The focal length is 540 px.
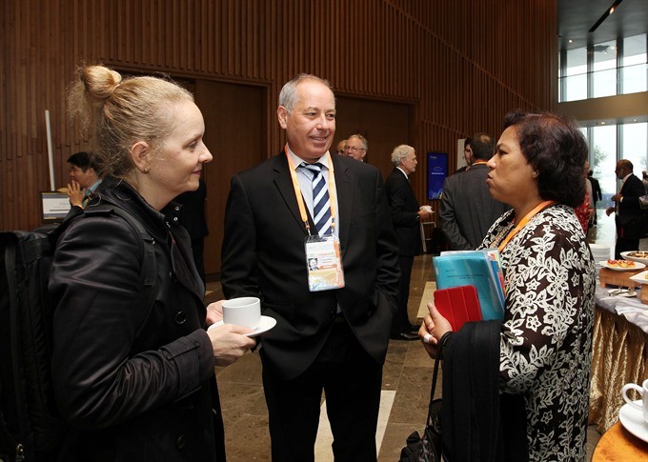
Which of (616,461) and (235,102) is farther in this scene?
(235,102)

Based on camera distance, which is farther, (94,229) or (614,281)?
(614,281)

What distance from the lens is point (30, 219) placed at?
6.24m

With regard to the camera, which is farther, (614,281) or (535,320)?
(614,281)

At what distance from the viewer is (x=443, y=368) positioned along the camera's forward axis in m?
1.47

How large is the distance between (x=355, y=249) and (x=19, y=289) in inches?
48.4

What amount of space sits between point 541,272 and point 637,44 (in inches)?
847

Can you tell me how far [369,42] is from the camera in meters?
9.12

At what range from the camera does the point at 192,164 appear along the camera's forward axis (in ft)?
4.37

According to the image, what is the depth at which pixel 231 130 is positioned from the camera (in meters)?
7.75

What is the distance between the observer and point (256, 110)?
8000 millimetres

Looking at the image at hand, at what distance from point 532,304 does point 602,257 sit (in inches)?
93.2

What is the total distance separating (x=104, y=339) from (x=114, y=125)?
51 centimetres

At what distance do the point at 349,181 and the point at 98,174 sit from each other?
1006 millimetres

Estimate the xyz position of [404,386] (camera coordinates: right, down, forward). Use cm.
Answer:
(56, 108, 378)

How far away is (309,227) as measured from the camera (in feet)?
6.70

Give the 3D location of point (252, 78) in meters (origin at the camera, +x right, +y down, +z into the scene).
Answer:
(-1.02, -2.17, 7.71)

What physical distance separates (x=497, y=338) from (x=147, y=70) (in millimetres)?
6512

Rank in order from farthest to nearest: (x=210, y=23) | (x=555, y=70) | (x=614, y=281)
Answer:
1. (x=555, y=70)
2. (x=210, y=23)
3. (x=614, y=281)

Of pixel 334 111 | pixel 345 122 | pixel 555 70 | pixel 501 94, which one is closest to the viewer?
pixel 334 111

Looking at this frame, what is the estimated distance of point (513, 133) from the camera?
1.64 meters

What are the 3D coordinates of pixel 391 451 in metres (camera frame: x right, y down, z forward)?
(0.35, 1.16, 2.84)

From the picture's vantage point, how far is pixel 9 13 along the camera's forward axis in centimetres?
596
